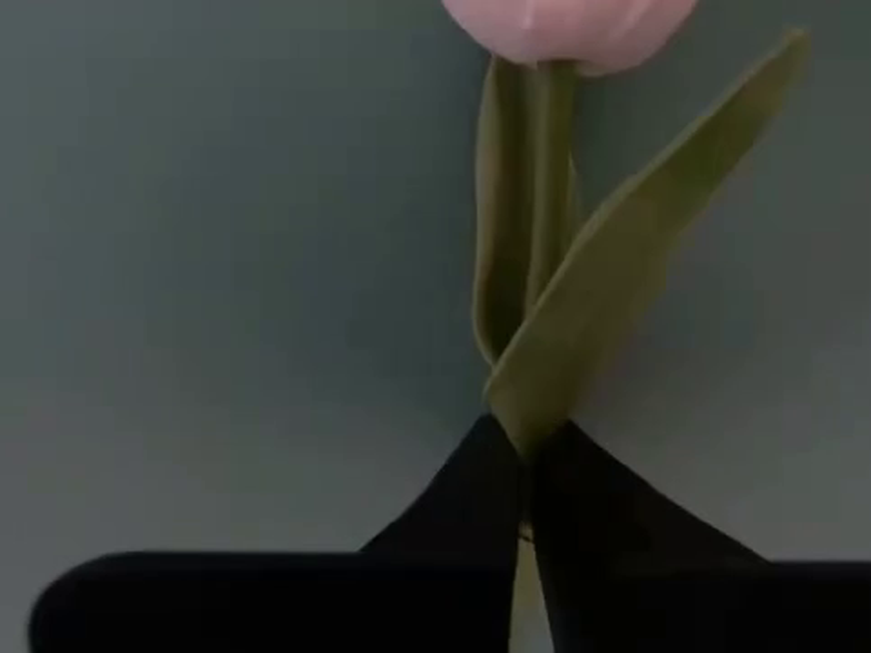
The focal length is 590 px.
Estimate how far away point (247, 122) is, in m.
0.099
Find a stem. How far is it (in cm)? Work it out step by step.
Pixel: (554, 107)
Edges: (544, 290), (556, 61)
Size in pixels = sqrt((556 - 544)^2 + (290 - 61)^2) = 229 px
Actual size ≈ 3.6 cm
Distance from the camera = focal length * actual size / size in pixels = 590 * 3.6 / 229 = 9.3 cm
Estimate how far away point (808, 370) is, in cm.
11.7
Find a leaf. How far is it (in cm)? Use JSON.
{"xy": [605, 283], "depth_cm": 10.0}
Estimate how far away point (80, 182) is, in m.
0.101
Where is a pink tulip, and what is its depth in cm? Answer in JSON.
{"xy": [605, 35], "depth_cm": 8.7}
